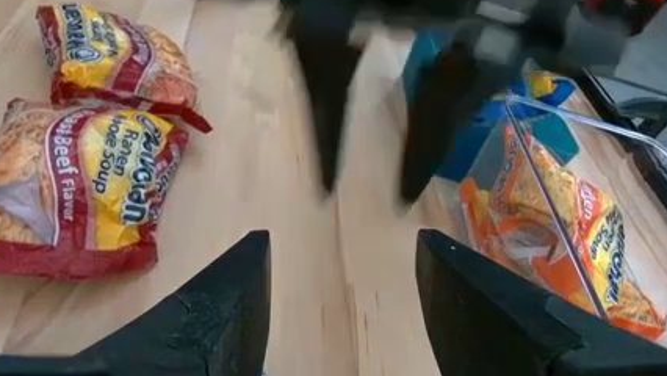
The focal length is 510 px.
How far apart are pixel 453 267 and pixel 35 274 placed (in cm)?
22.9

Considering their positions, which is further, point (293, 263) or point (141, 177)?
point (293, 263)

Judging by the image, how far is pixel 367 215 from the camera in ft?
1.28

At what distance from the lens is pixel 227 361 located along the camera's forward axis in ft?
0.22

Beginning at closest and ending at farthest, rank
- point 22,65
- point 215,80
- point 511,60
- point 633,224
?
1. point 511,60
2. point 22,65
3. point 215,80
4. point 633,224

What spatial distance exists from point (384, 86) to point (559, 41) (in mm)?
327

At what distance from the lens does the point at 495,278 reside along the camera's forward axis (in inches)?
3.28

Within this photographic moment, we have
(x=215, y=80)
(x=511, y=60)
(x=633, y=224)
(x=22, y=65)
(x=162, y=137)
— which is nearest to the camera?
(x=511, y=60)

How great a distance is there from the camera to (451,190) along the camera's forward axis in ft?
1.47

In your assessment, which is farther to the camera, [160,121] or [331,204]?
[331,204]

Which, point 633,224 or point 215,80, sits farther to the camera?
point 633,224

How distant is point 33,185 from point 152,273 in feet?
0.26

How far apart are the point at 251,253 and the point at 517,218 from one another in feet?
0.95

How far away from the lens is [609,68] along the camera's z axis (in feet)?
0.71

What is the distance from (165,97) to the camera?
0.34 m

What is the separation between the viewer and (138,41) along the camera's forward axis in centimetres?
36.1

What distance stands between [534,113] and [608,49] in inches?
7.67

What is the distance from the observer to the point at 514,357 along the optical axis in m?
0.07

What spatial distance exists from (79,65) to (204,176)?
109 mm

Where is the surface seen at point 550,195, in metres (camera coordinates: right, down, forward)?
(0.135, 0.004, 0.326)

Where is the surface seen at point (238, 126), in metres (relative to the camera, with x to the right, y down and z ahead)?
(-0.077, -0.050, 0.403)

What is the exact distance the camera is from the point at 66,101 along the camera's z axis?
1.008 feet

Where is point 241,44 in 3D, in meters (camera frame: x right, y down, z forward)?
(-0.090, -0.140, 0.484)
